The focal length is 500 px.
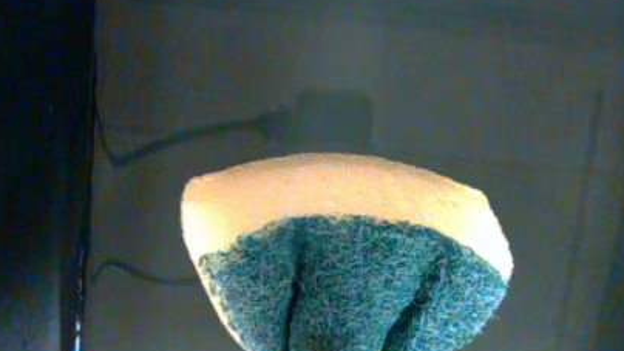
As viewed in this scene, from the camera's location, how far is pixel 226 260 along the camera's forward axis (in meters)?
0.077

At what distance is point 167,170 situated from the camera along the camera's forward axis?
151 millimetres

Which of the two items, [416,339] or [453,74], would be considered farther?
[453,74]

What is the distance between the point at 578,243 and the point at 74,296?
154 millimetres

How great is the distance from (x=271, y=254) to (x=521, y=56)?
10.6cm

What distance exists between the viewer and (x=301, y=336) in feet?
0.262

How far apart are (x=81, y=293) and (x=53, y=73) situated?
0.211ft

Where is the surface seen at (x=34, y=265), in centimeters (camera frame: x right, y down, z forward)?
(-7.1, 2.3, 13.2)

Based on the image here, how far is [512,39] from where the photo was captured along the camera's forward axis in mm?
144

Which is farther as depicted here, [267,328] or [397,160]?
[397,160]

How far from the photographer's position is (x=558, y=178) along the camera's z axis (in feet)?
0.483

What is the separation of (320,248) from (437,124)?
3.28 inches

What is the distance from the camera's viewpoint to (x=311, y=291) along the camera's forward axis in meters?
0.079

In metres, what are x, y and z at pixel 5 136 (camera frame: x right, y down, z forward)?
(-0.069, -0.009, 0.117)

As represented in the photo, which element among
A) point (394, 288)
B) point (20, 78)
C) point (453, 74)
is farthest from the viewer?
point (453, 74)

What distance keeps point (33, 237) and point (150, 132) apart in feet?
0.137

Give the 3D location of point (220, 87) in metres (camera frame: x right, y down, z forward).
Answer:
(-0.026, -0.025, 0.148)

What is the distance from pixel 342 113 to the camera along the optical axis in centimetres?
14.8

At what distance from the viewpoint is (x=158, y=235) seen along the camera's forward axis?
0.501 feet

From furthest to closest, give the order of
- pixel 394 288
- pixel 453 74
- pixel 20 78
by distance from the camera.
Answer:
pixel 453 74, pixel 20 78, pixel 394 288

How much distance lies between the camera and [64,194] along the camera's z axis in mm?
142

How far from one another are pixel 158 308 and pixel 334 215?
0.099m

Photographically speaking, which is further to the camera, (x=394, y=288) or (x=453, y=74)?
(x=453, y=74)
